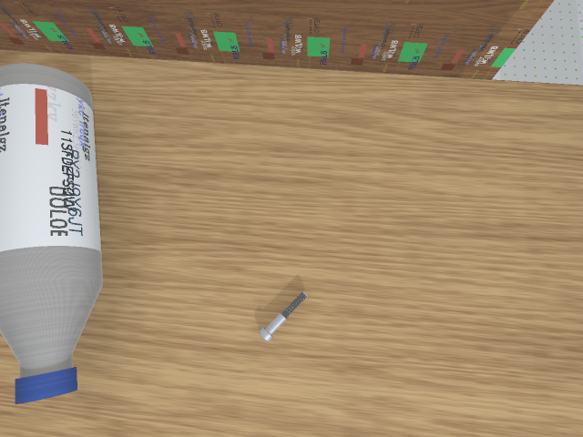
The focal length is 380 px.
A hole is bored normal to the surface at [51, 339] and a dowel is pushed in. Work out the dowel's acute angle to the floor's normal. approximately 47°
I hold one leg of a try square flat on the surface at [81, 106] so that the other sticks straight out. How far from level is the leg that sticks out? approximately 10°
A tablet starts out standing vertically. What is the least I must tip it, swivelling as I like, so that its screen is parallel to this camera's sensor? approximately 75°
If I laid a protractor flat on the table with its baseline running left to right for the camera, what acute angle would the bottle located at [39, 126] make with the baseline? approximately 79°
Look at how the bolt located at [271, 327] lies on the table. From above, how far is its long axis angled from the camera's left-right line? approximately 45°
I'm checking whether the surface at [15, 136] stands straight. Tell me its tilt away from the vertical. approximately 81°
